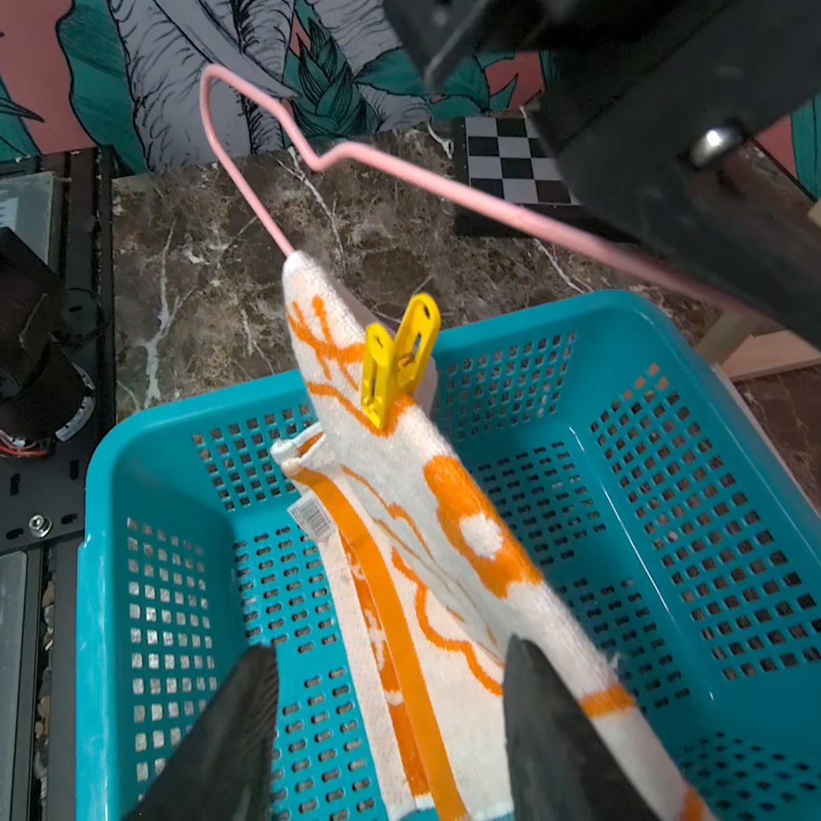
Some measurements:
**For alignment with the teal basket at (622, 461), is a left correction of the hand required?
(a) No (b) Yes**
a

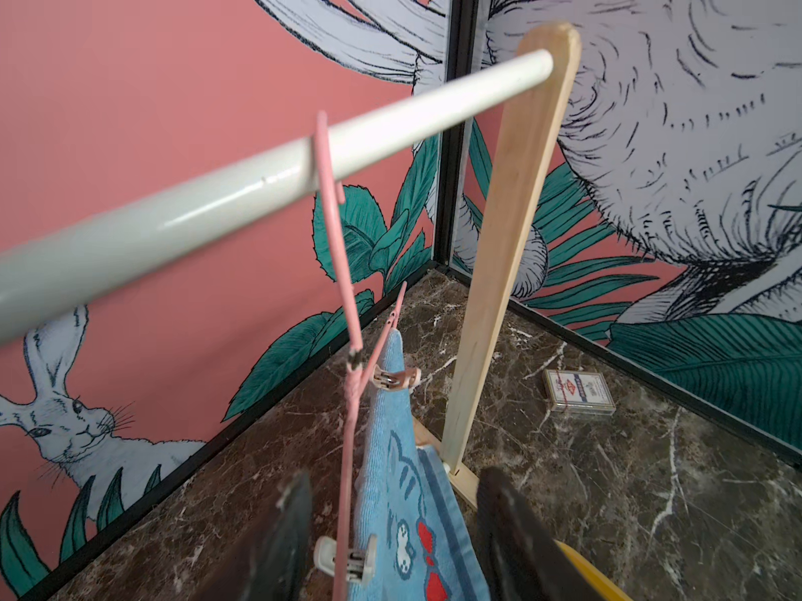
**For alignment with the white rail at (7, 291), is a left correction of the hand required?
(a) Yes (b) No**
a

